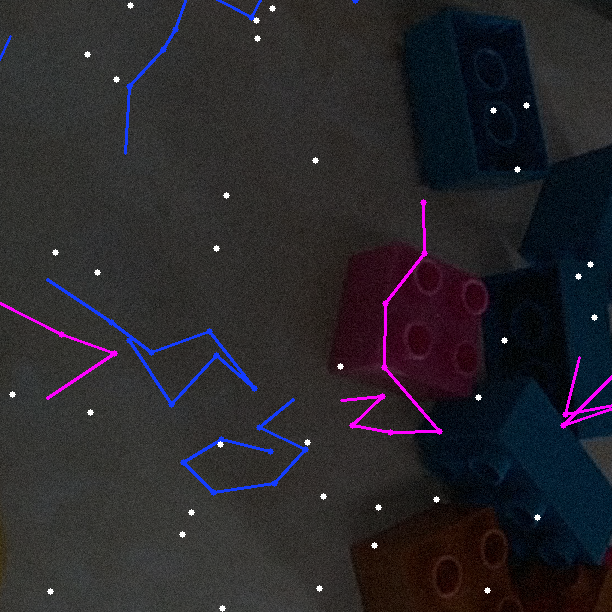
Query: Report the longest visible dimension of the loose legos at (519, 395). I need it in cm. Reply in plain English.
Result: 5 cm or so.
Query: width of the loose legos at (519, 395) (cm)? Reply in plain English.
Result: 3 cm, roughly.
